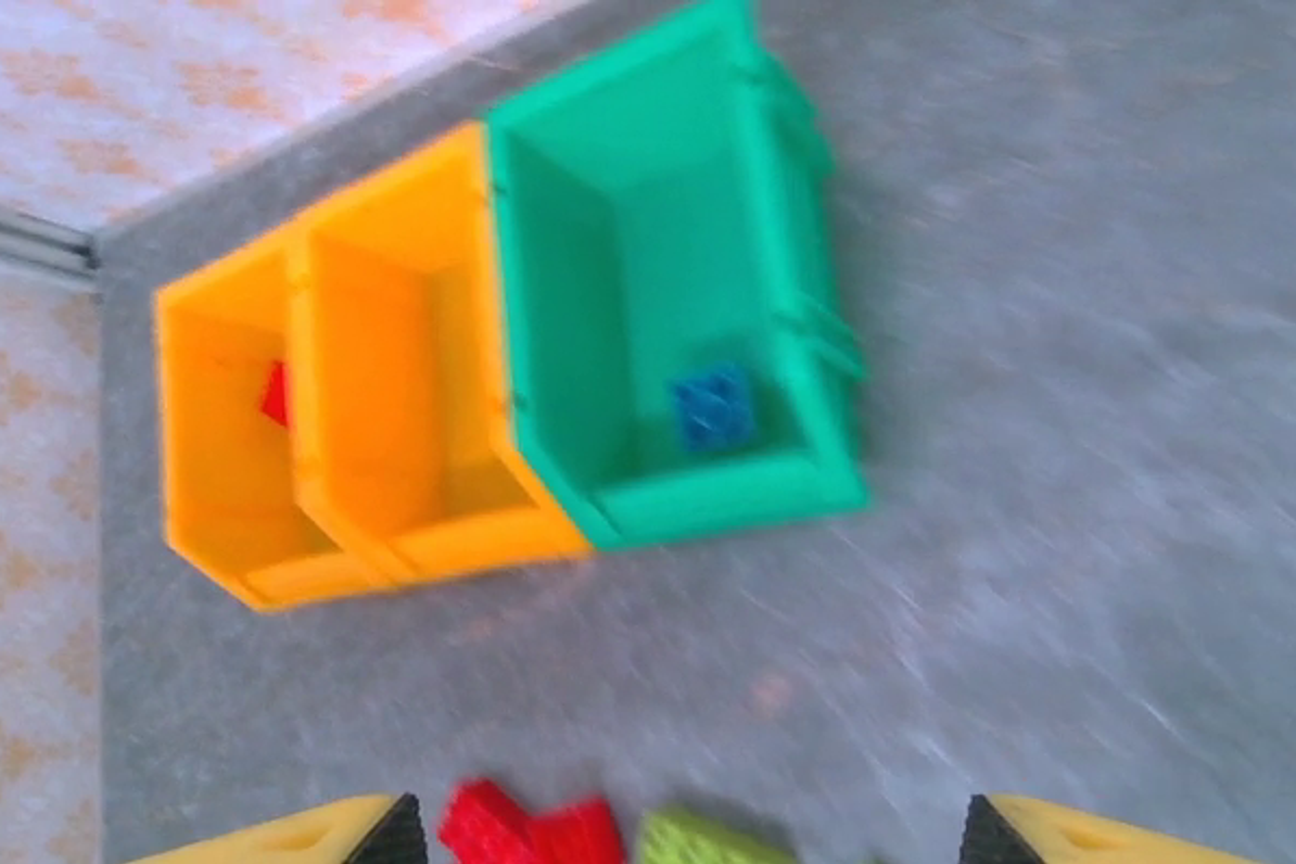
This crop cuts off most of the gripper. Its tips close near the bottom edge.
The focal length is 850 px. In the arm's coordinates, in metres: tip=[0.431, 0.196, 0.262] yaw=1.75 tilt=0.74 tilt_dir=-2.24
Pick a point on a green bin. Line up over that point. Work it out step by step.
Green bin: at (639, 239)
Where the gripper would land: (1045, 655)
Offset right in the image ~ -0.169 m
Offset up in the image ~ 0.185 m
Image right, in the arm's axes = (cos(yaw), sin(yaw)) = (cos(1.75), sin(1.75)) = (-0.178, 0.984)
Image up, in the arm's axes = (-sin(yaw), cos(yaw)) = (-0.984, -0.178)
Move = offset right * image right + offset up * image up = -0.169 * (-0.178, 0.984) + 0.185 * (-0.984, -0.178) = (-0.152, -0.199) m
Goal = tip + move = (0.431, 0.196) + (-0.152, -0.199) = (0.279, -0.003) m
Distance to move = sqrt((-0.152)**2 + (-0.199)**2) = 0.250 m
Already lined up (within 0.02 m)? 0.250 >= 0.02, so no
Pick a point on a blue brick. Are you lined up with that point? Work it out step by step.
Blue brick: at (715, 409)
Where the gripper would land: (1045, 655)
Offset right in the image ~ -0.120 m
Offset up in the image ~ 0.097 m
Image right, in the arm's axes = (cos(yaw), sin(yaw)) = (cos(1.75), sin(1.75)) = (-0.178, 0.984)
Image up, in the arm's axes = (-sin(yaw), cos(yaw)) = (-0.984, -0.178)
Move = offset right * image right + offset up * image up = -0.120 * (-0.178, 0.984) + 0.097 * (-0.984, -0.178) = (-0.074, -0.135) m
Goal = tip + move = (0.431, 0.196) + (-0.074, -0.135) = (0.357, 0.061) m
Distance to move = sqrt((-0.074)**2 + (-0.135)**2) = 0.154 m
Lined up (within 0.02 m)? 0.154 >= 0.02, so no
